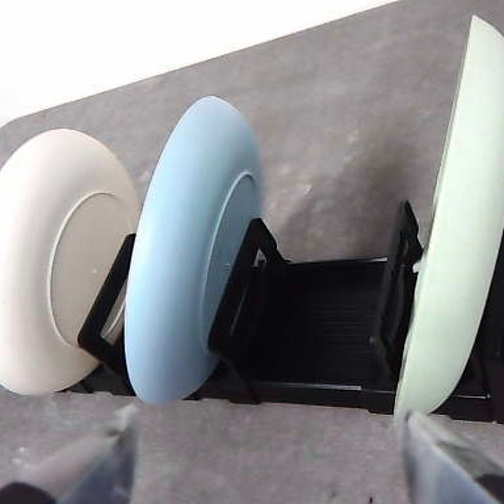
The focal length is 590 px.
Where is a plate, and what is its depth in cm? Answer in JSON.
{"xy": [58, 213], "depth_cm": 39.1}
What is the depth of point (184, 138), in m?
0.307
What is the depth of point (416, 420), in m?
0.127
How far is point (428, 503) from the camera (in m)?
0.114
